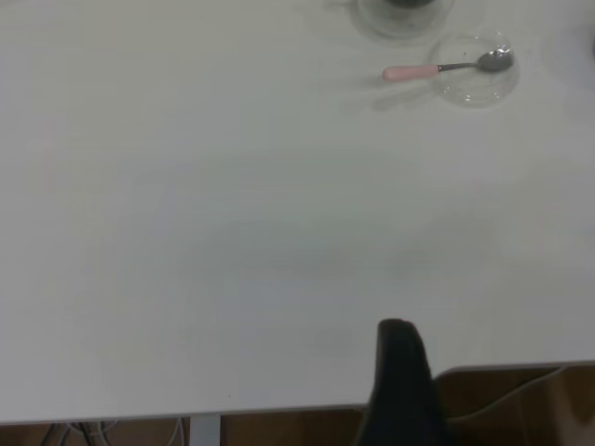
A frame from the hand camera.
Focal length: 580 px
**How far back from the lens is the point at x=575, y=292? Use inches.**
roughly 18.6 inches

**quick q: the point at x=168, y=248 farther from cam than the point at x=524, y=421? Yes or no?**
no

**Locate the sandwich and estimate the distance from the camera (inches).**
no sandwich visible

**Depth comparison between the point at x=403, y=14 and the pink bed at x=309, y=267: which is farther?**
not found

